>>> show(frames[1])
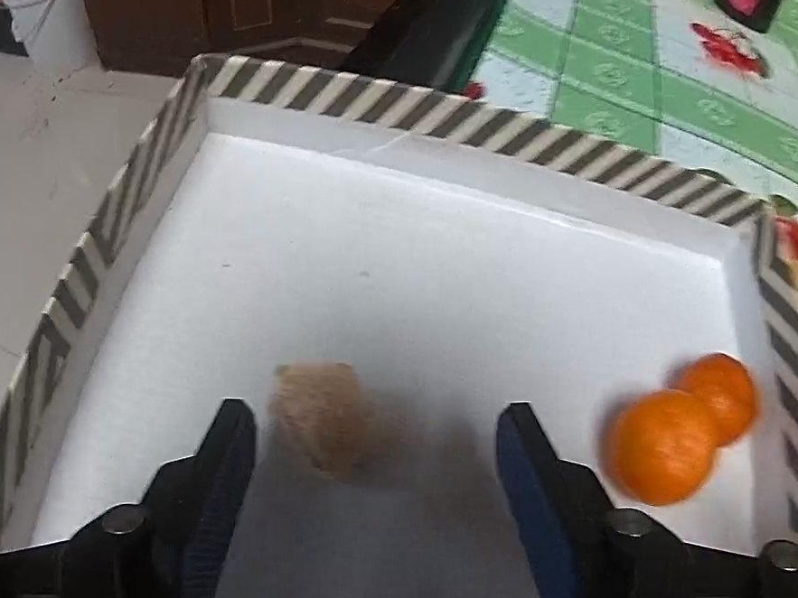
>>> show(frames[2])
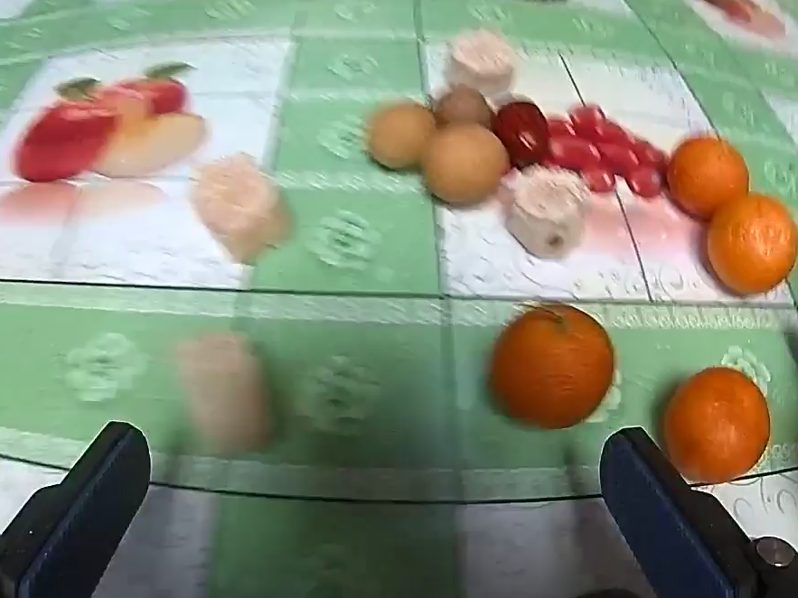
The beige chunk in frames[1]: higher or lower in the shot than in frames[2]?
lower
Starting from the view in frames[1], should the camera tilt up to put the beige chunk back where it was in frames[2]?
no
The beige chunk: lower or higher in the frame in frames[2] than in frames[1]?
higher
